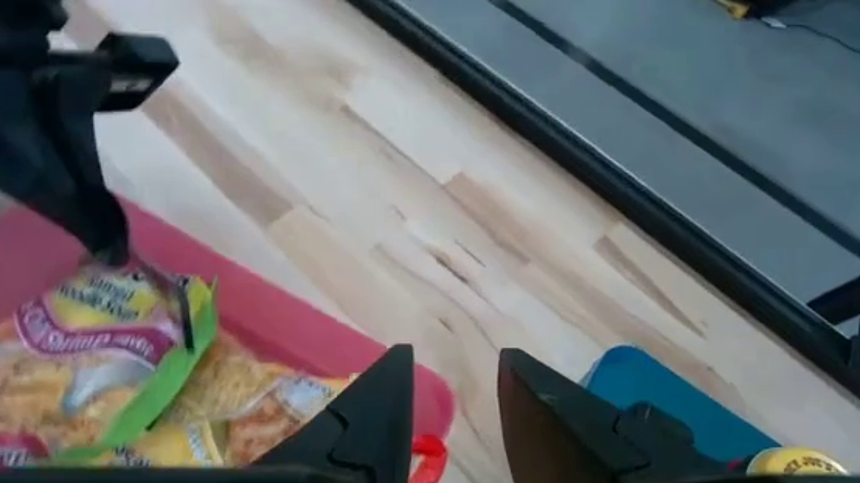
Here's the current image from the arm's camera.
[request] If the photo is rotated 180 degrees, on which side of the crinkly ramen packet located at [72, 375] does the black frame rail located at [854, 359] appear, left or right?
[reply] left
[request] Would the black frame rail located at [854, 359] need a longer hook than the crinkly ramen packet located at [72, 375] to pull it in to the camera?
[reply] yes
[request] If the lens is focused on the black frame rail located at [854, 359], should I tell the photographer to turn the focus farther or nearer to sharpen the crinkly ramen packet located at [72, 375]?
[reply] nearer
[request] With the gripper at the image centre, which of its sides is less likely to bump the black frame rail located at [854, 359], right or left?
[reply] left
